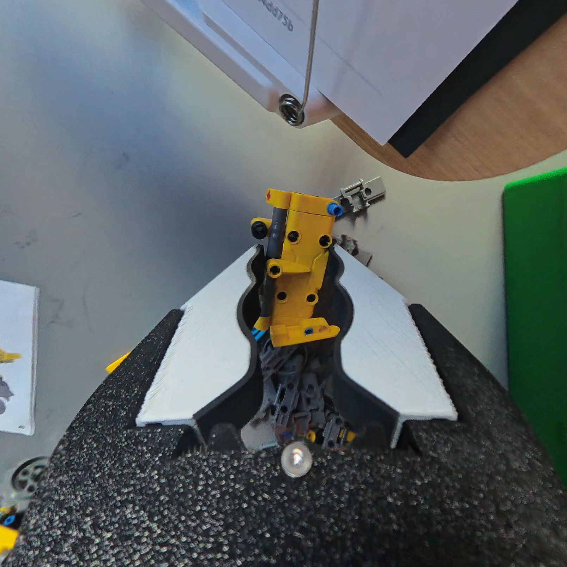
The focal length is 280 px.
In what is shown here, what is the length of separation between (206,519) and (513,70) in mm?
122

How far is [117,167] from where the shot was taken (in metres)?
0.19

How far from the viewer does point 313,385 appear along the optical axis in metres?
0.21

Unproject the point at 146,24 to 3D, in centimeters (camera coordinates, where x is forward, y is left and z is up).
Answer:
(16.7, 7.9, 15.0)

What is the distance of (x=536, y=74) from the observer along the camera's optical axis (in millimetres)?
70

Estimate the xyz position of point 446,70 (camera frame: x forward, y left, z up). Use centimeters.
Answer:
(7.7, -4.7, 6.1)

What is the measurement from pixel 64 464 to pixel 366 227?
6.90 inches

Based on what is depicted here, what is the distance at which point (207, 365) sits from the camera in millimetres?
76

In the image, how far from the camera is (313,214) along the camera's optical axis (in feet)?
0.43

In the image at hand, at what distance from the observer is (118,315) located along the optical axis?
0.698 feet

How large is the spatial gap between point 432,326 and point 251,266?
7.0 centimetres

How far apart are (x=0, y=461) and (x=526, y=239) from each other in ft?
1.38

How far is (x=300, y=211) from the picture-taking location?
131 mm

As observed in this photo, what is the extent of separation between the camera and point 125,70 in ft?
0.57

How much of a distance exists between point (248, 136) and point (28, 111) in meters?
0.14

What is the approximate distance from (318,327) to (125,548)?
114mm

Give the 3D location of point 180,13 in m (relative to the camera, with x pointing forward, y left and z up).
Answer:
(0.099, 0.035, 0.094)

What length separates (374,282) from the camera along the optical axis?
0.347ft
